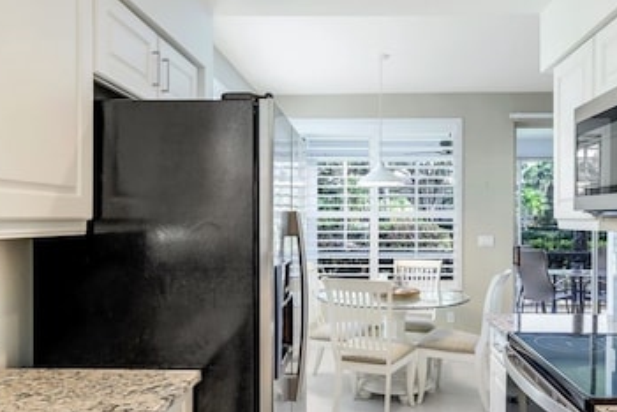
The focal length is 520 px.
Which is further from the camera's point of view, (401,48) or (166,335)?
(401,48)

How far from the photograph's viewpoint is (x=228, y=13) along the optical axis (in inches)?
106

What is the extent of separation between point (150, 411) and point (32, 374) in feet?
1.68

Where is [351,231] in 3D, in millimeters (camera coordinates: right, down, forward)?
(460, 267, 5214)

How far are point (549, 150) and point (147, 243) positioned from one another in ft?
19.8

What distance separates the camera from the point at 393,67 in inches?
169

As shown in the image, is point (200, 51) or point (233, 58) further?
point (233, 58)

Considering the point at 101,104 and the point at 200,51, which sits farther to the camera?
the point at 200,51

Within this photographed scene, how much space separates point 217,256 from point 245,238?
104 millimetres

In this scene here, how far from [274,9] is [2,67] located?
1.55 m

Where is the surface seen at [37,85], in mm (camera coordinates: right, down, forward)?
(-669, -299, 1406)

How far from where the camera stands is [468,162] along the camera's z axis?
16.4ft

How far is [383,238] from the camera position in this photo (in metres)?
5.17

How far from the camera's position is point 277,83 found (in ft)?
16.1

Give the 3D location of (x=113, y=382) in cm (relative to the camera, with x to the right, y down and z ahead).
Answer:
(-54, 51, 151)

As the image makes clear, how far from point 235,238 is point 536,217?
4.94 metres

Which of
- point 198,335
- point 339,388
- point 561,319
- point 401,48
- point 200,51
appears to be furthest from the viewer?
point 401,48

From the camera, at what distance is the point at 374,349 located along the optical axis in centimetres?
322

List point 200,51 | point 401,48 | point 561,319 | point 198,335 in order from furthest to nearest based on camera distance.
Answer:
1. point 401,48
2. point 200,51
3. point 561,319
4. point 198,335

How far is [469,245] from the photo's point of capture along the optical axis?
4.94 metres

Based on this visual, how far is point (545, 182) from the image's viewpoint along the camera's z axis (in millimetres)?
5777

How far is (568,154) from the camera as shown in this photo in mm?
2150

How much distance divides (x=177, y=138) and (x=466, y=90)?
3.92m
